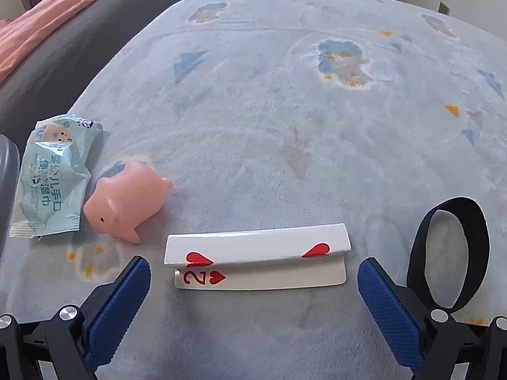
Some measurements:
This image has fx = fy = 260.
Q1. After a pan to centre the pink toy pig that stops halfway, on which side of centre does the pink toy pig remain, right or left?
a: right
b: left
A1. b

Q2. For a person standing opposite the camera and facing it, which side of the playing card @ (x=193, y=251) is the wet-wipe packet @ (x=53, y=175) on from their point of view, left or right?
a: left
b: right
A2. b

Q3. In a Cartesian frame with y pointing up over the image, would subtracting the y of the playing card @ (x=193, y=251) from the y of the wet-wipe packet @ (x=53, y=175) give a negative or positive number?
a: positive
b: negative
A3. a

Q4. Which arrow key, right or left, moves a cursor on this image from the wet-wipe packet @ (x=53, y=175) toward the playing card @ (x=193, y=251)?
a: left
b: right
A4. b

Q5. Is it true that the pink toy pig is anywhere but the right half of the image?
a: no
b: yes
A5. b

